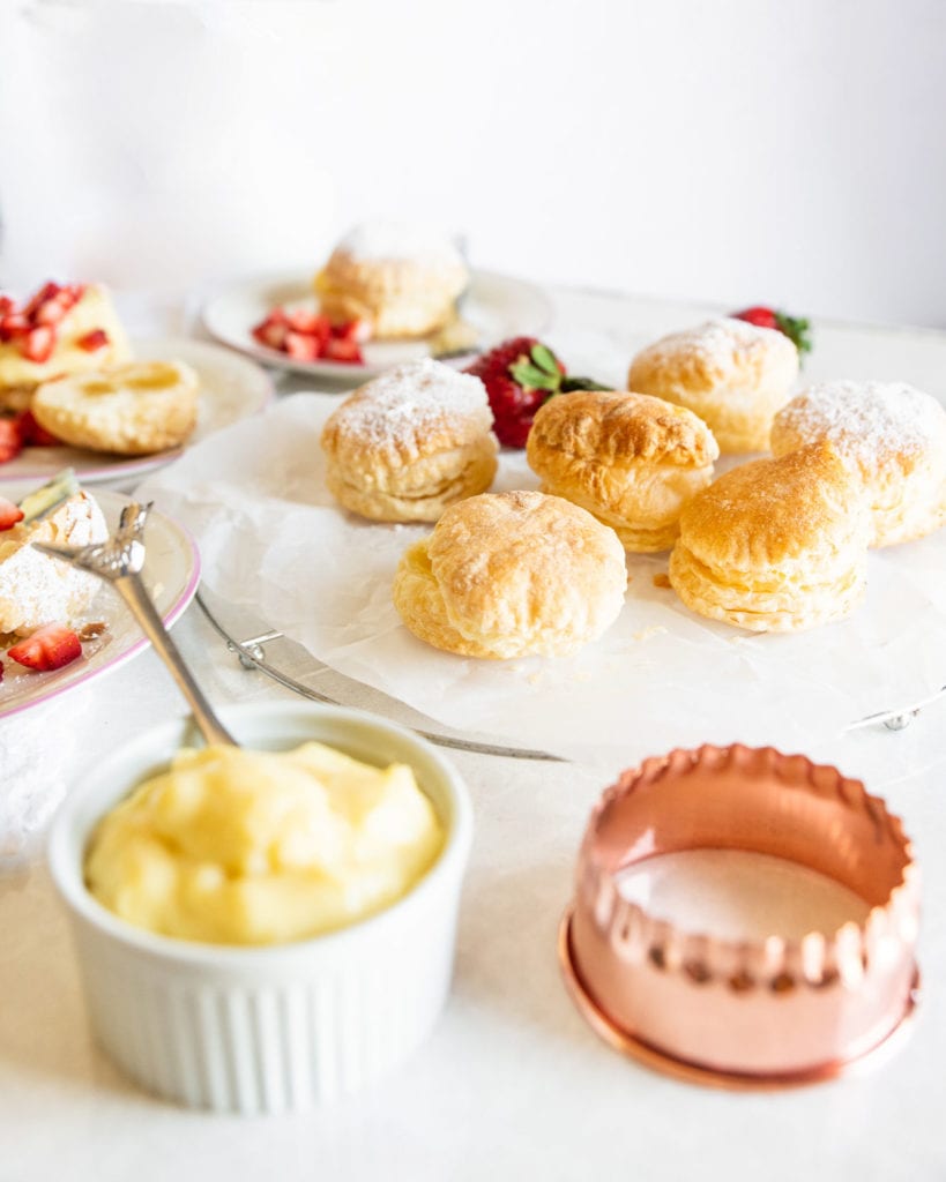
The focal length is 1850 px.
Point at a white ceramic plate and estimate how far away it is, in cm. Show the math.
Pixel: (295, 287)
Endpoints: (205, 326), (550, 313)
Apparent size = √((550 - 205)² + (326 - 313)²) = 345 px
Real size ≈ 16.7 cm
Distance = focal length × real size / apparent size = 1850 × 16.7 / 345 = 89.6 cm
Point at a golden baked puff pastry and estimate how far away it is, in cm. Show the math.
Pixel: (512, 577)
Endpoints: (394, 589), (624, 568)
Apparent size = √((624 - 394)² + (589 - 568)²) = 231 px
Real size ≈ 6.8 cm
Distance = focal length × real size / apparent size = 1850 × 6.8 / 231 = 54.5 cm
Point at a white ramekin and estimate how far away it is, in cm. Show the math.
Pixel: (280, 986)
Endpoints: (105, 1049), (470, 808)
Apparent size = √((470 - 105)² + (1049 - 808)²) = 437 px
Real size ≈ 10.0 cm
Distance = focal length × real size / apparent size = 1850 × 10.0 / 437 = 42.3 cm
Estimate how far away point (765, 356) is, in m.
0.671
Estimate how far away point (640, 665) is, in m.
0.557
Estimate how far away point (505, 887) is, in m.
0.492
